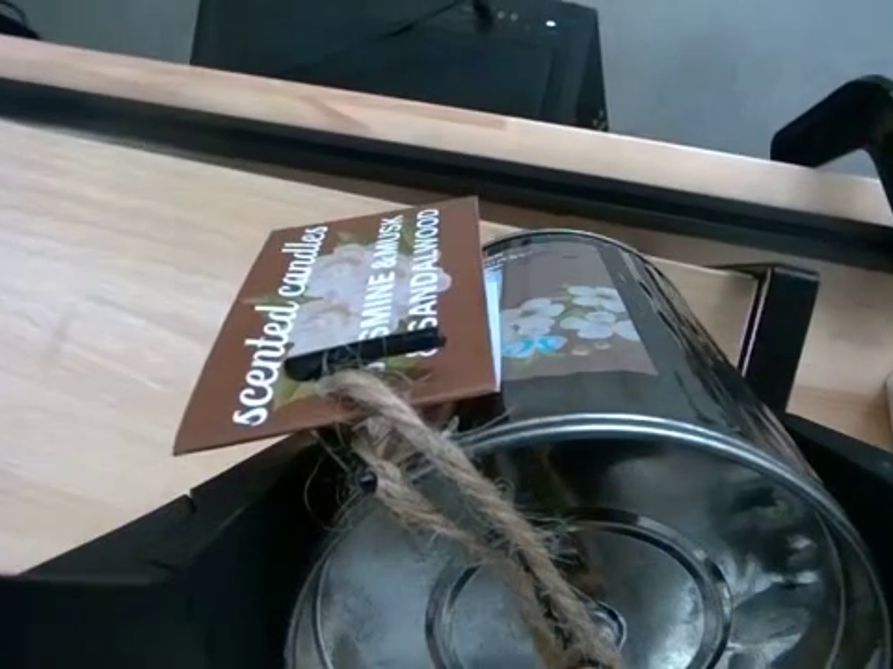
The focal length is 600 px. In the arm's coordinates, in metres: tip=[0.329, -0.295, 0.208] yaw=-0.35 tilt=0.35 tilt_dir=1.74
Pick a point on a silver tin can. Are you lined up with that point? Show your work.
Silver tin can: at (652, 467)
Going straight down, the gripper lands at: (572, 437)
Gap right in the image ≈ 0.013 m
Gap up in the image ≈ 0.005 m, ignoring height (the point only appears below the landing spot because of the viewpoint)
Image right, in the arm's axes = (cos(yaw), sin(yaw)) = (cos(-0.35), sin(-0.35)) = (0.939, -0.343)
Image up, in the arm's axes = (-sin(yaw), cos(yaw)) = (0.343, 0.939)
Move = gap right × image right + gap up × image up = 0.013 × (0.939, -0.343) + 0.005 × (0.343, 0.939) = (0.014, 0.000) m
New position = tip + move = (0.329, -0.295) + (0.014, 0.000) = (0.343, -0.295) m
Length of the move = √(0.014² + 0.000²) = 0.014 m
Lined up (within 0.02 m)? 0.014 < 0.02, so yes
